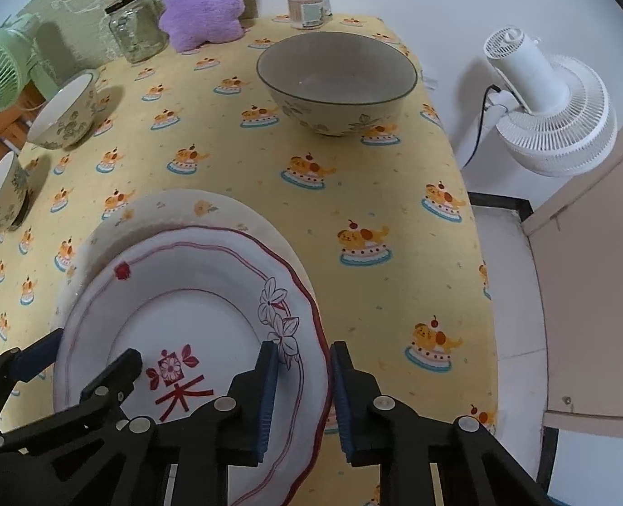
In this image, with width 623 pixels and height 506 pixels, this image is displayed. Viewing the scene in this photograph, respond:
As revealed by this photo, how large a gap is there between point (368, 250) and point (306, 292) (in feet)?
0.287

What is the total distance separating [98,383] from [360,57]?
1.008 feet

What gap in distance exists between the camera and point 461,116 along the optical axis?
23.27 inches

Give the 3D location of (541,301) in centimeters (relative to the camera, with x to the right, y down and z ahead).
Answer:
(99.1, 17.7, 88.7)

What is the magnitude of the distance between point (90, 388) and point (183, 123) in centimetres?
26.6

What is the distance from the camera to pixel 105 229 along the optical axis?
0.166 m

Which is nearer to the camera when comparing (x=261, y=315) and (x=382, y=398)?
(x=382, y=398)

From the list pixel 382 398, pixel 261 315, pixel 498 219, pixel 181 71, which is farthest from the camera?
pixel 498 219

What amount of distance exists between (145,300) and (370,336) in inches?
5.89

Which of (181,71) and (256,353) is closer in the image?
(256,353)

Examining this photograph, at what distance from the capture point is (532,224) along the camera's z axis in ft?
3.076

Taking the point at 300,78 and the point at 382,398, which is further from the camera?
the point at 300,78

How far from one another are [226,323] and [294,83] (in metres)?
0.209

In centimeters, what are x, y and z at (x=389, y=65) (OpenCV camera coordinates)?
(6.8, -16.5, 19.8)

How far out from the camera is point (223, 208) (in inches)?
6.53

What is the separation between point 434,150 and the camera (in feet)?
0.772

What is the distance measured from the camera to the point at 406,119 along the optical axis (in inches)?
9.84

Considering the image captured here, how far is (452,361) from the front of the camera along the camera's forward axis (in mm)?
168

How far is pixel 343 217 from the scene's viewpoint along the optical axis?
20.9 centimetres

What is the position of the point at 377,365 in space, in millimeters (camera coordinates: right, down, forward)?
(44, 73, 170)

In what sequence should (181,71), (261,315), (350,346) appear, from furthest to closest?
(181,71), (350,346), (261,315)

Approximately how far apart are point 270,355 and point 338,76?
0.802 ft

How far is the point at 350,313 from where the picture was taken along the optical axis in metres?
0.182
